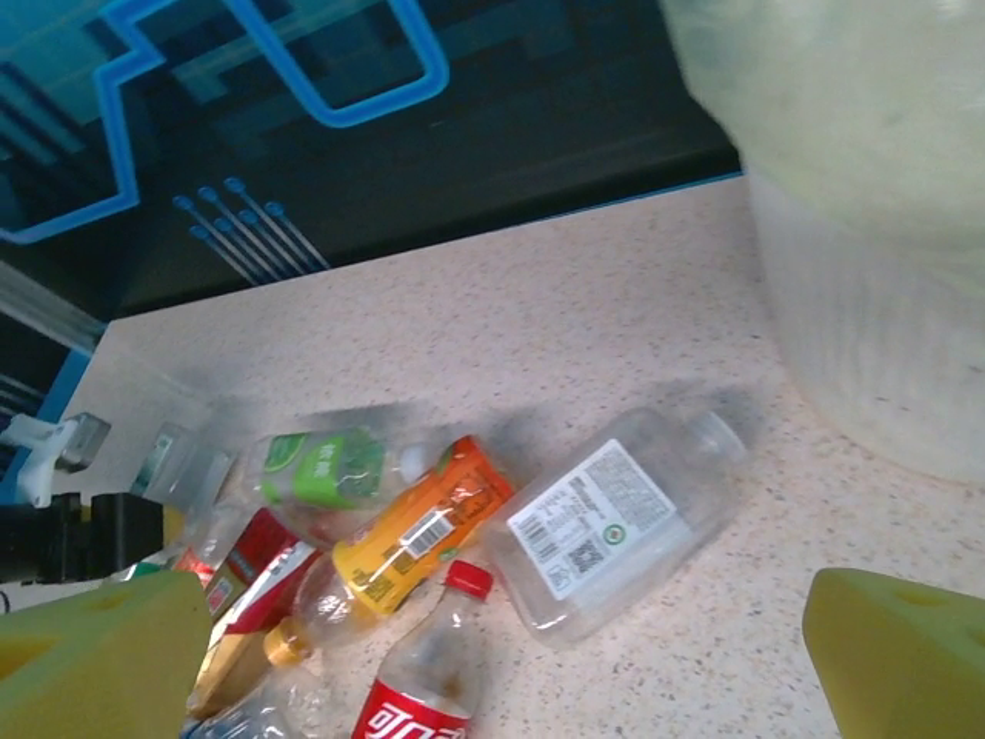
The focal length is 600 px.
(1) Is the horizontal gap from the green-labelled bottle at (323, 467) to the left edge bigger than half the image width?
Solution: No.
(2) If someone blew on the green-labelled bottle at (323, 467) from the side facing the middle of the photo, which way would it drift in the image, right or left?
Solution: Left.
